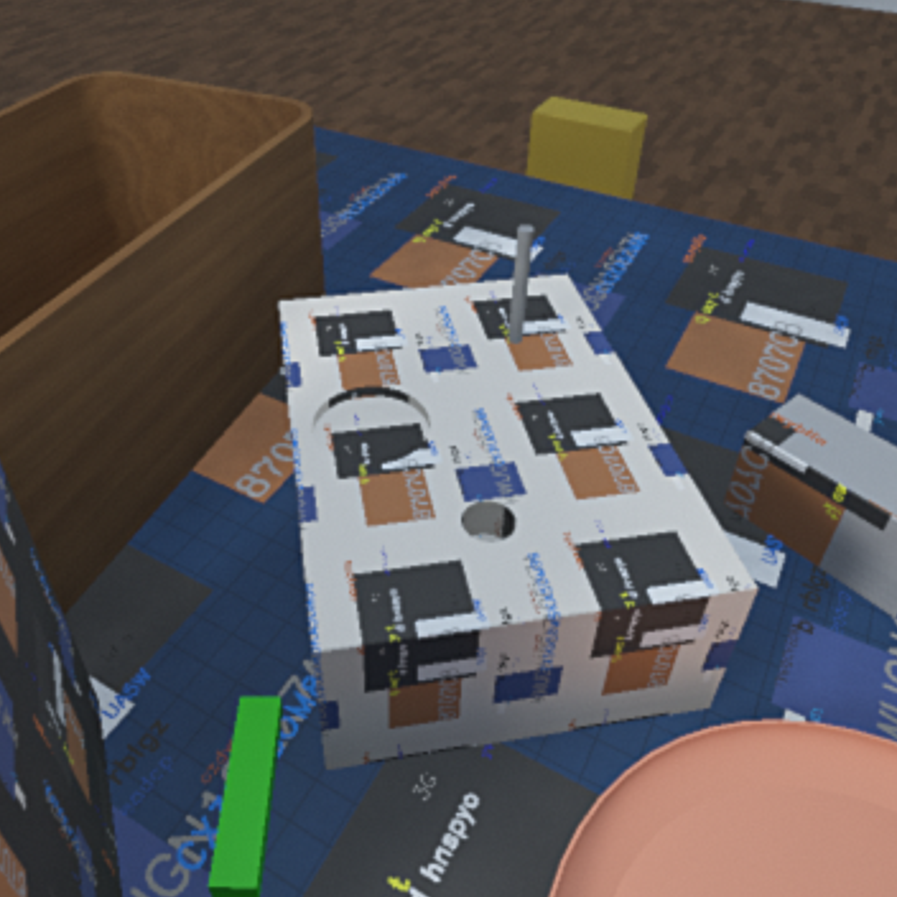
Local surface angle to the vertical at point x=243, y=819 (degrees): 90
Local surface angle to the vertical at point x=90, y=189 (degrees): 0
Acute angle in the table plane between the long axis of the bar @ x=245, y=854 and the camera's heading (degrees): 4
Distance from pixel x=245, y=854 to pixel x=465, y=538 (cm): 12.0
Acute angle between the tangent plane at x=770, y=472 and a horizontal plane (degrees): 90
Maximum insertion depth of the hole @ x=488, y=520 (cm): 1.8
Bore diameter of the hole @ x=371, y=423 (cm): 4.6
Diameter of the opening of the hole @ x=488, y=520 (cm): 1.9
